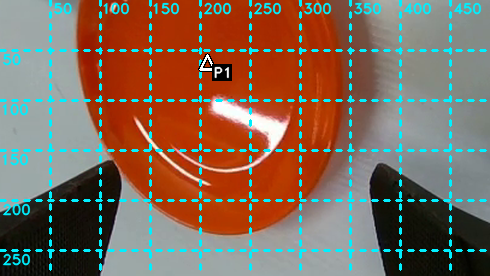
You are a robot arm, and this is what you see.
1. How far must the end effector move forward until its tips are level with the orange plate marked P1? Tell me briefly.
7.5 centimetres more.
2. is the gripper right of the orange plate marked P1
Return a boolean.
true
